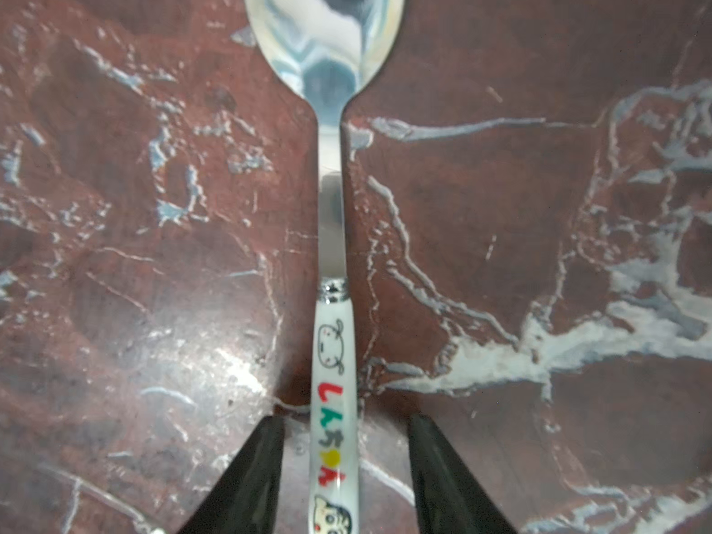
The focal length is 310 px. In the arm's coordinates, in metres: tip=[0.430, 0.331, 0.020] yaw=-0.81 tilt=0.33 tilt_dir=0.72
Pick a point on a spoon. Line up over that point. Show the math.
Spoon: at (332, 225)
Where the gripper would land: (346, 432)
Error right in the image ~ -0.005 m
Error up in the image ~ 0.060 m
Image right, in the arm's axes = (cos(yaw), sin(yaw)) = (cos(-0.81), sin(-0.81)) = (0.689, -0.724)
Image up, in the arm's axes = (-sin(yaw), cos(yaw)) = (0.724, 0.689)
Move = error right * image right + error up * image up = -0.005 * (0.689, -0.724) + 0.060 * (0.724, 0.689) = (0.040, 0.045) m
Target = tip + move = (0.430, 0.331) + (0.040, 0.045) = (0.470, 0.376) m
Length of the move = sqrt(0.040**2 + 0.045**2) = 0.060 m
Lined up to begin with (within 0.02 m)? 0.060 >= 0.02, so no
